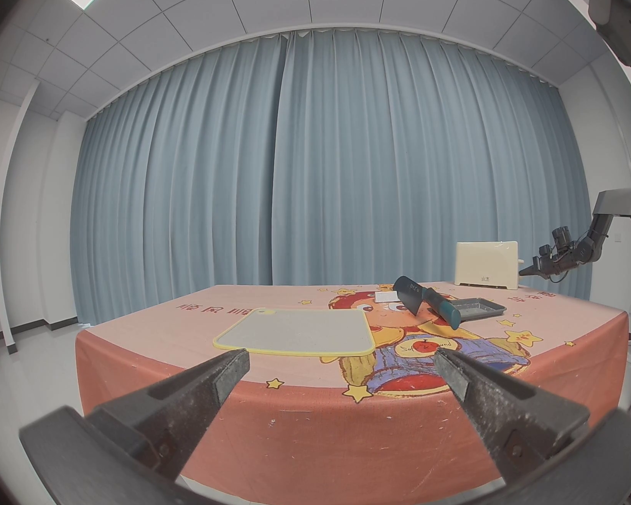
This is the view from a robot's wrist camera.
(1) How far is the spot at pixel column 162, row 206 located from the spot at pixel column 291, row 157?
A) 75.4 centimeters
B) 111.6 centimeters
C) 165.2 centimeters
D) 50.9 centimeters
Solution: B)
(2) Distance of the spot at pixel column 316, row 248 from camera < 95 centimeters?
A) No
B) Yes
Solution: A)
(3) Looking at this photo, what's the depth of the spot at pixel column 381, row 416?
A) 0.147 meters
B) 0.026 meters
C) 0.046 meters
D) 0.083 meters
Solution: A)
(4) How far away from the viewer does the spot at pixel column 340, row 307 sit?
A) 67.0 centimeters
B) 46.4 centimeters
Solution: B)
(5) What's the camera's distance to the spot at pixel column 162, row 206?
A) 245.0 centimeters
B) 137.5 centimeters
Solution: B)
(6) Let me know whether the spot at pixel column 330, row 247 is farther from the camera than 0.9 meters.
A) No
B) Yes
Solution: B)
